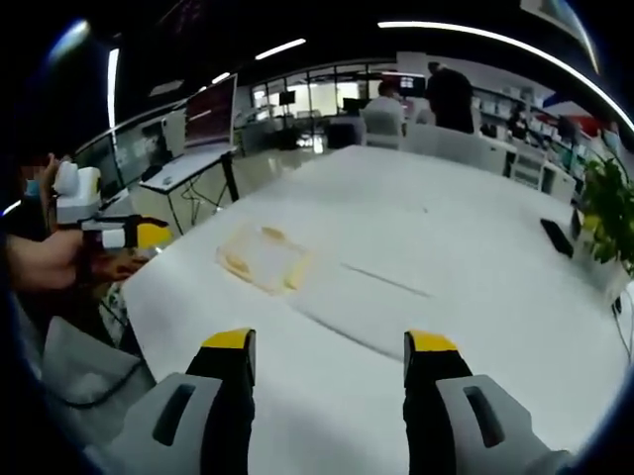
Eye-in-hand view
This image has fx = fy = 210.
Work out whether the surface at <379, 203> or the surface at <162, 323> is the more distant one. The surface at <379, 203>
The surface at <370, 156>: less than 40 cm from camera? No
I'm trying to tell which is farther from the camera, the surface at <213, 332> or the surface at <377, 101>. The surface at <377, 101>
distance from camera to the surface at <330, 321>? 26 cm
Distance of the surface at <377, 101> relative to the surface at <330, 321>? 246 cm
